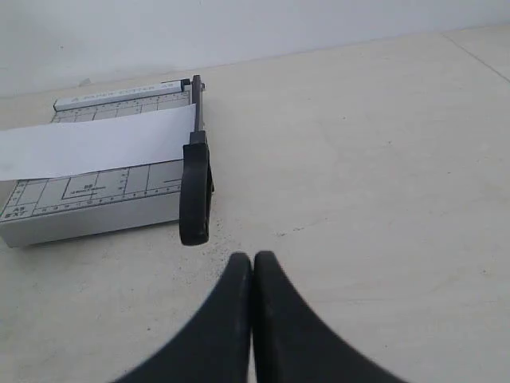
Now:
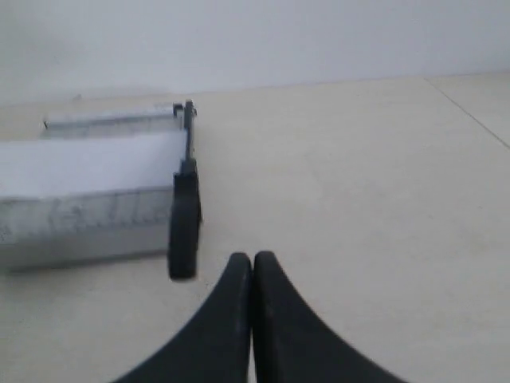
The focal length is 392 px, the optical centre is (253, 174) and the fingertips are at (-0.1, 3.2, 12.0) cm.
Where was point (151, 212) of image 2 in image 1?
[162, 184]
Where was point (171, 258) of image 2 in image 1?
[182, 224]
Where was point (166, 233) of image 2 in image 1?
[178, 202]
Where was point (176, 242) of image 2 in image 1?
[187, 209]
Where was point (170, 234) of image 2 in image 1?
[181, 202]
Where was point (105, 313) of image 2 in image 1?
[120, 280]
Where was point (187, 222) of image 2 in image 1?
[197, 190]
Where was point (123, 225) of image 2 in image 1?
[135, 197]
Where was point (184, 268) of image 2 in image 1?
[196, 234]
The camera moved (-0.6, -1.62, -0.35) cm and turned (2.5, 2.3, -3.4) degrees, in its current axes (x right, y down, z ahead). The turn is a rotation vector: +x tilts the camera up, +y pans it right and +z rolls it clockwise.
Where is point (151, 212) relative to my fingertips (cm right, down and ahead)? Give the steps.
Same point in image 1: (162, 184)
Lens distortion: small
Without the rotation = (162, 184) rotated by (-2.5, -2.3, 3.4) degrees = (144, 195)
Shift in y = 195 - 212 = -17 px
Pixels from centre = 195 - 174 = 21 px
Depth = (focal length * move down - pixels from centre * move ahead) / shift = (392 * (-1.62) - 21 * (-0.35)) / (-17) = (-635.04 - (-7.35)) / (-17) = -627.69 / (-17) = 36.9 cm
Right of the camera = (x - centre x) * depth / focal length = (151 - 253) * 36.9 / 392 = -9.6 cm
Down from the camera = (y - centre y) * depth / focal length = (212 - 174) * 36.9 / 392 = 3.6 cm
Offset = (right, down, depth) - fingertips = (-9.6, 3.6, 36.9) - (-0.1, 3.2, 12.0) = (-9.5, 0.4, 24.9) cm
Between the fingers? no
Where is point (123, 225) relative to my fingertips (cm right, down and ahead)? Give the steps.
Same point in image 1: (135, 197)
Lens distortion: small
Without the rotation = (135, 197) rotated by (-2.5, -2.3, 3.4) degrees = (116, 207)
Shift in y = 207 - 225 = -18 px
Pixels from centre = 207 - 174 = 33 px
Depth = (focal length * move down - pixels from centre * move ahead) / shift = (392 * (-1.62) - 33 * (-0.35)) / (-18) = (-635.04 - (-11.55)) / (-18) = -623.49 / (-18) = 34.6 cm
Right of the camera = (x - centre x) * depth / focal length = (123 - 253) * 34.6 / 392 = -11.5 cm
Down from the camera = (y - centre y) * depth / focal length = (225 - 174) * 34.6 / 392 = 4.5 cm
Offset = (right, down, depth) - fingertips = (-11.5, 4.5, 34.6) - (-0.1, 3.2, 12.0) = (-11.4, 1.3, 22.6) cm
Between the fingers? no
